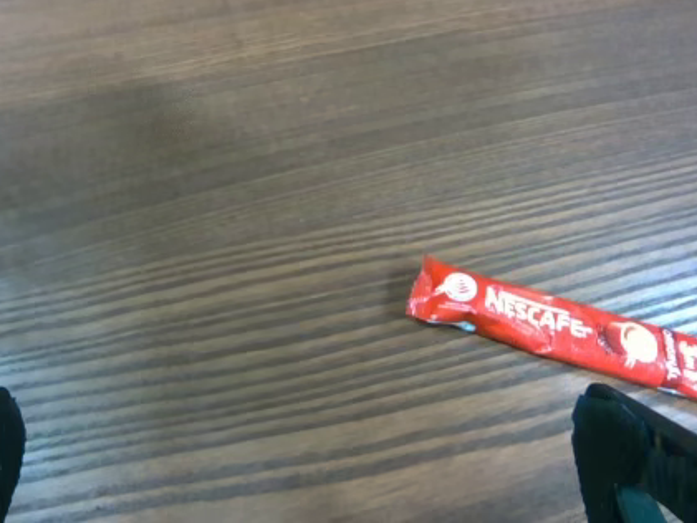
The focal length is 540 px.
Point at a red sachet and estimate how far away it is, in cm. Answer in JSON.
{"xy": [669, 359], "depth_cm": 23.9}
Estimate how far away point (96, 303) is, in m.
0.252
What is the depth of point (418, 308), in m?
0.248
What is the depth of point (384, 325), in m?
0.251
